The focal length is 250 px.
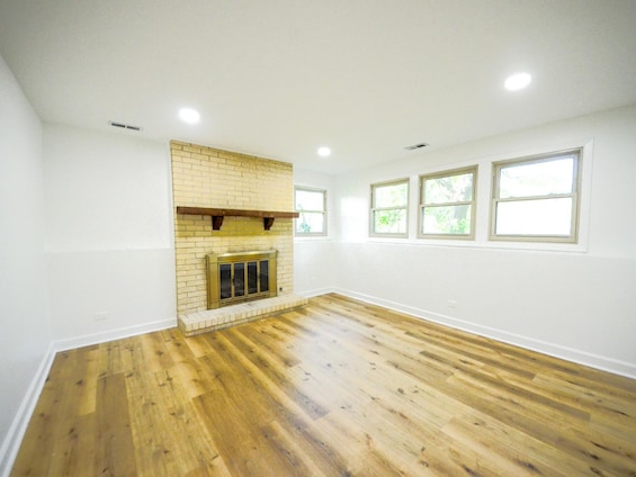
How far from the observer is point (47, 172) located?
2.93 metres

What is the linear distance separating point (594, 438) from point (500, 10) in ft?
8.78

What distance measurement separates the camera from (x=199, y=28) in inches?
59.9

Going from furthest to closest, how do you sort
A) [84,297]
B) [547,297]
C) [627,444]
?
[84,297], [547,297], [627,444]

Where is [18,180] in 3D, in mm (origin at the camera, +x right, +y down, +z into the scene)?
(-2331, -456, 2125)

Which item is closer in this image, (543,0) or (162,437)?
(543,0)

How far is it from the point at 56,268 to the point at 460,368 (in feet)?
14.5

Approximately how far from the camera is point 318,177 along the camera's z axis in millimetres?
5178

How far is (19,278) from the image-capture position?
6.69 ft

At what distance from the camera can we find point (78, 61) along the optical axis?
1.86 metres

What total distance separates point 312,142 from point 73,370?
3.54 metres

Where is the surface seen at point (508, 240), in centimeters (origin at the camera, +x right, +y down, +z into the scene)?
(235, 2, 297)

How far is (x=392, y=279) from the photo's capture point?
13.9 feet

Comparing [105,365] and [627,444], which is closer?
[627,444]

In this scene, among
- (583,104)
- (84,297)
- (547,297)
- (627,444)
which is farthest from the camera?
(84,297)

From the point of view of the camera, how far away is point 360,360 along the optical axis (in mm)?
2599

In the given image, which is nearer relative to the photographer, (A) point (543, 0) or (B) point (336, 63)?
(A) point (543, 0)

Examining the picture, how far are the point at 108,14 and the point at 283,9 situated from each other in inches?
37.8

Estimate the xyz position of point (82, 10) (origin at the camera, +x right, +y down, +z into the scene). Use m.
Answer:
(-1.25, -1.22, 1.43)

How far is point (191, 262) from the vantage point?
3675 mm

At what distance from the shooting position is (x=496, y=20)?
1353 mm

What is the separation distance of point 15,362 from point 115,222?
5.92 ft

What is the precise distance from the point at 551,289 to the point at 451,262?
108 centimetres
